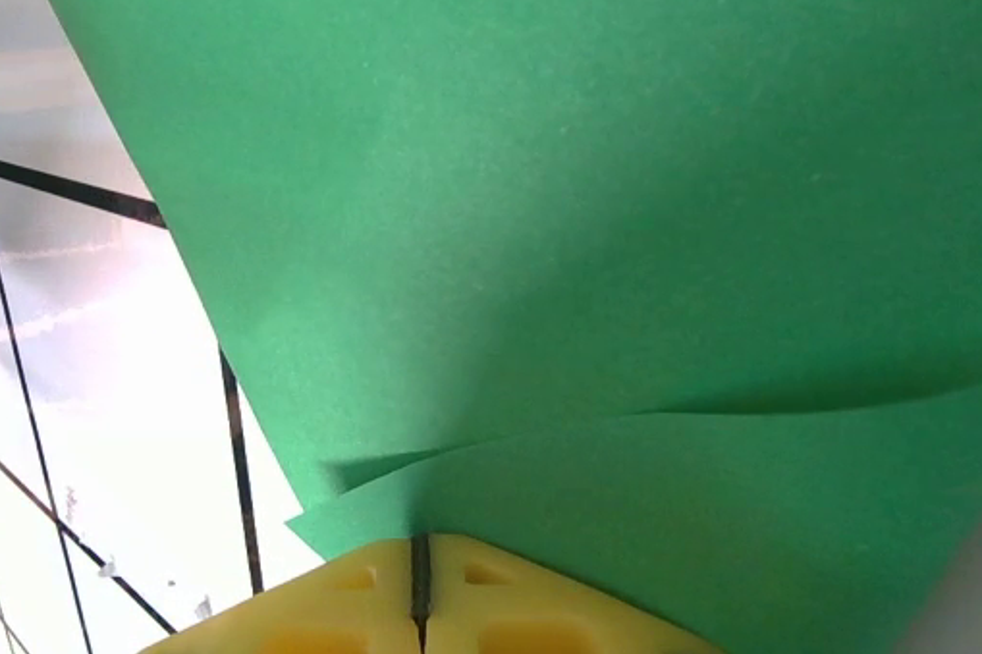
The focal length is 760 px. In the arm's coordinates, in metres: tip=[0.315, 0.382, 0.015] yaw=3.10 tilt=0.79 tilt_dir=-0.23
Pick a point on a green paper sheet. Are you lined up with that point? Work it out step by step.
Green paper sheet: pixel (790, 537)
Where the gripper would land if it went straight down: (429, 576)
Gap right in the picture ≈ 0.040 m
Gap up in the picture ≈ 0.026 m
Picture right, in the arm's axes = (cos(yaw), sin(yaw)) = (cos(3.10), sin(3.10)) = (-0.999, 0.042)
Picture up, in the arm's axes = (-sin(yaw), cos(yaw)) = (-0.042, -0.999)
Move = gap right × picture right + gap up × picture up = 0.040 × (-0.999, 0.042) + 0.026 × (-0.042, -0.999) = (-0.041, -0.024) m
Target = tip + move = (0.315, 0.382) + (-0.041, -0.024) = (0.274, 0.358) m
Distance to move = √((-0.041)² + (-0.024)²) = 0.048 m
Lined up (within 0.02 m)? 0.048 ≥ 0.02, so no
